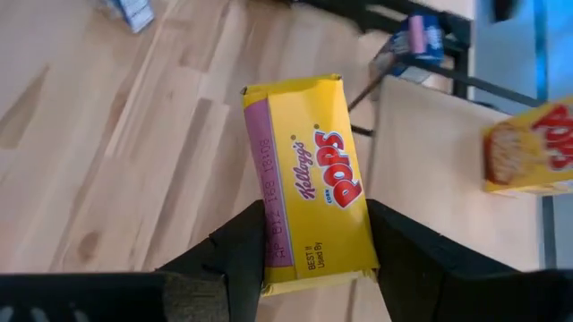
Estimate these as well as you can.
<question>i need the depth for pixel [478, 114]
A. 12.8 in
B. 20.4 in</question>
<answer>A. 12.8 in</answer>
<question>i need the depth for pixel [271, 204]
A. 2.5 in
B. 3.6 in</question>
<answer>B. 3.6 in</answer>
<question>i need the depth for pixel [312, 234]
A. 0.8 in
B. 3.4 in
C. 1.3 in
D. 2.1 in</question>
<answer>B. 3.4 in</answer>
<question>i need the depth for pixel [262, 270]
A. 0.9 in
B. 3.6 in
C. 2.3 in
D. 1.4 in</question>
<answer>B. 3.6 in</answer>
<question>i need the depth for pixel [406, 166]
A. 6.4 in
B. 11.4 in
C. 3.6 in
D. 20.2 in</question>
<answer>B. 11.4 in</answer>
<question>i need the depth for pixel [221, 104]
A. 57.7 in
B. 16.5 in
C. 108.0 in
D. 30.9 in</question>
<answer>B. 16.5 in</answer>
